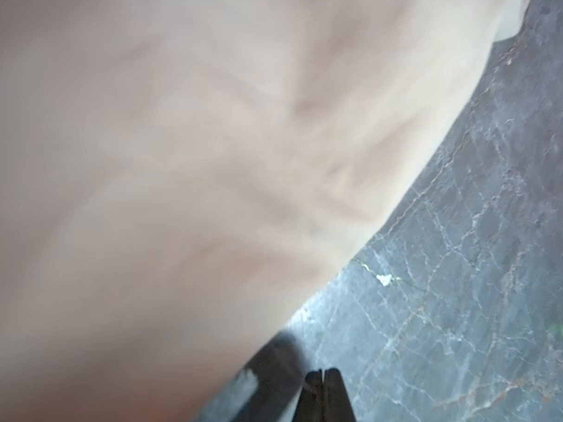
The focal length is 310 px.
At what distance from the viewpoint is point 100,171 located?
0.080m

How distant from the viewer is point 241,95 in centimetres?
8.5

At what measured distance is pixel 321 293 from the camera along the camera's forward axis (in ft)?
0.345

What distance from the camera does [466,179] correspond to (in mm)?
135

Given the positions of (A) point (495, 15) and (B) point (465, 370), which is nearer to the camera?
(A) point (495, 15)

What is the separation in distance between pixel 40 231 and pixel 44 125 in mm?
22

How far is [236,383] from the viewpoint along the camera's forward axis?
0.094 meters

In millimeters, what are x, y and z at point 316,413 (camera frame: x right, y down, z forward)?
(9, 45, 75)

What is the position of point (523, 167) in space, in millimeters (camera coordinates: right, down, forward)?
(132, -22, 154)

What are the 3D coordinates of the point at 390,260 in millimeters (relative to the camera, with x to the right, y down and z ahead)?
(43, 18, 117)

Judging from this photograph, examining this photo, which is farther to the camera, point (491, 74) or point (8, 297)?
point (491, 74)

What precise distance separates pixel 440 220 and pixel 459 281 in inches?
1.17

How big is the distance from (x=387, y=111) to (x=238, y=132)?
42 millimetres

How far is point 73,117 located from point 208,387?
7.2 centimetres

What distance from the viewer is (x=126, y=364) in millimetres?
83

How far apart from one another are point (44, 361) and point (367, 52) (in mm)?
105

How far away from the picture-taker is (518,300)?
154 millimetres

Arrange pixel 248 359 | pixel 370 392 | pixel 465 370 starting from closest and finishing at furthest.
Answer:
1. pixel 248 359
2. pixel 370 392
3. pixel 465 370

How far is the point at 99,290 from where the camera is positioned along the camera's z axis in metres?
0.080

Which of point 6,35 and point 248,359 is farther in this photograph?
point 248,359

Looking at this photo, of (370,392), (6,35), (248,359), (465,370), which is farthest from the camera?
(465,370)

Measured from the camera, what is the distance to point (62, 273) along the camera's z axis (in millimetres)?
78

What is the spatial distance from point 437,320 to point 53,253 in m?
0.133
